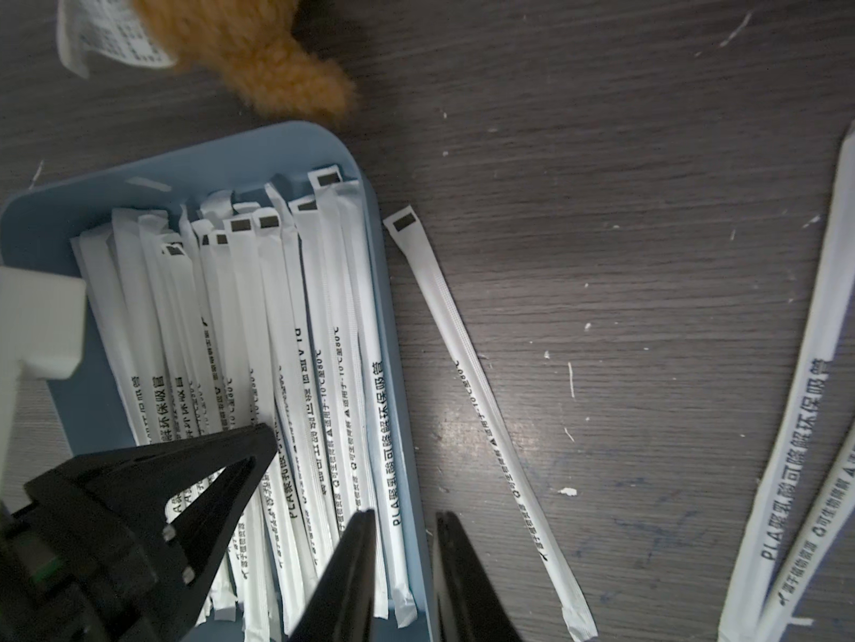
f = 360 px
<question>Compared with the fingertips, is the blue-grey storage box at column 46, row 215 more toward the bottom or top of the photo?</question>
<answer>top</answer>
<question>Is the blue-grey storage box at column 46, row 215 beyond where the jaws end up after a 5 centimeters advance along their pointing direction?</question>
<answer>yes</answer>
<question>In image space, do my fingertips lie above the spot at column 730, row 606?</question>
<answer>yes</answer>
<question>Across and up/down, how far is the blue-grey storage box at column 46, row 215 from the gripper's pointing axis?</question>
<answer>0.176 meters to the left; 0.054 meters up</answer>
